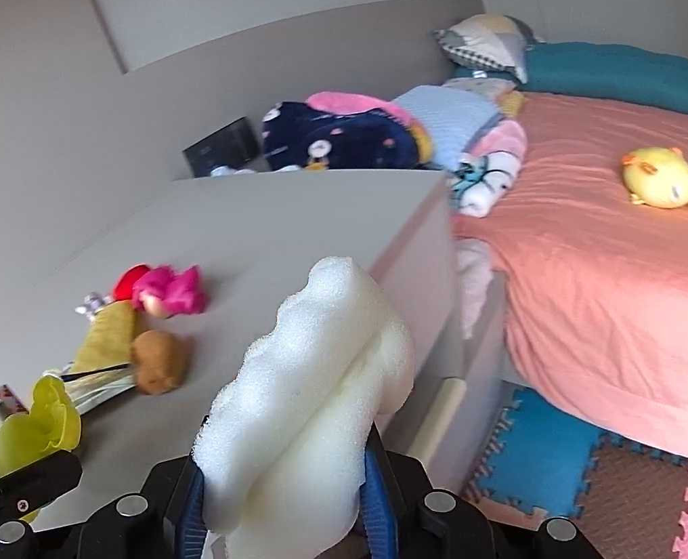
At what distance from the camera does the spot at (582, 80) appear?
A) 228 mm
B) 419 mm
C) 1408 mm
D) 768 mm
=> C) 1408 mm
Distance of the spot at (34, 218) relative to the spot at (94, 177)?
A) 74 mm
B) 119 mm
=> B) 119 mm
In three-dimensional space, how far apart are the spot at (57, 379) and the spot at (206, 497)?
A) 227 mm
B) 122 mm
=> B) 122 mm
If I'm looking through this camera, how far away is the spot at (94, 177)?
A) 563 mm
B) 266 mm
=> A) 563 mm
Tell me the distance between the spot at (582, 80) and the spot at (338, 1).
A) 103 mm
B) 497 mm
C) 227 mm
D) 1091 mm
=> D) 1091 mm
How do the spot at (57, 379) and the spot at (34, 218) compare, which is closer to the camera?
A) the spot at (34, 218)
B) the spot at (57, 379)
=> B) the spot at (57, 379)
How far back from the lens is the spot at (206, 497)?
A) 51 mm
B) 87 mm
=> B) 87 mm
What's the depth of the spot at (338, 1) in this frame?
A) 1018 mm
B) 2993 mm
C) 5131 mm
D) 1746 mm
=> A) 1018 mm
